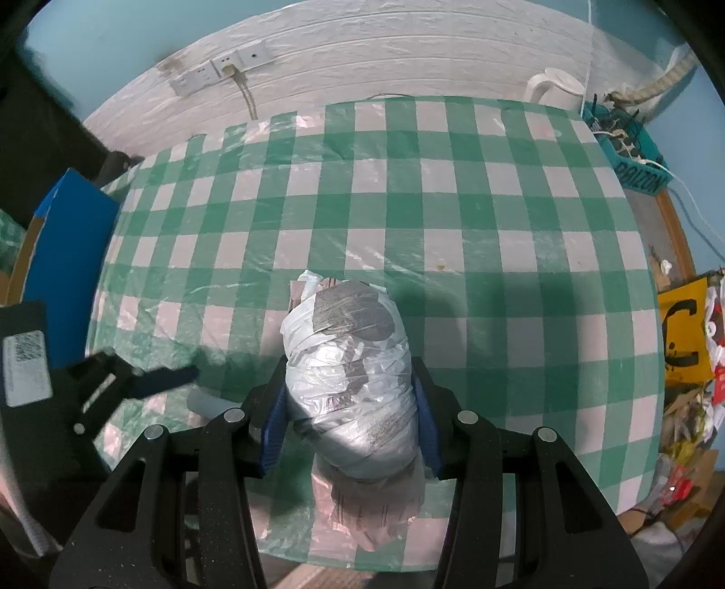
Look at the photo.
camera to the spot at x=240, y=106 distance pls roughly 0.702 m
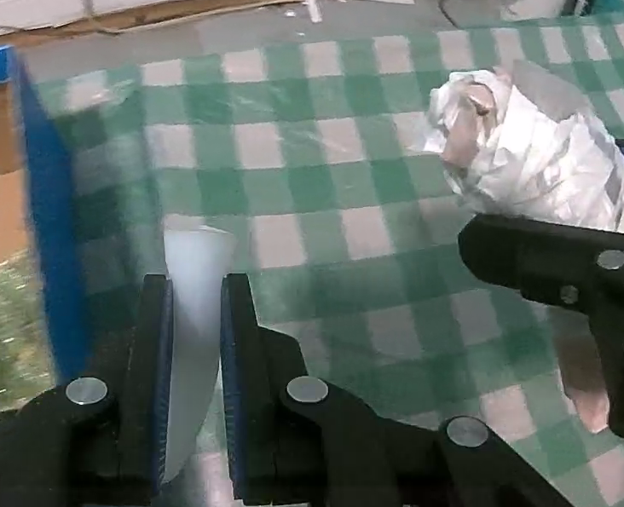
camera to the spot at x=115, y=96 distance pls roughly 0.339 m
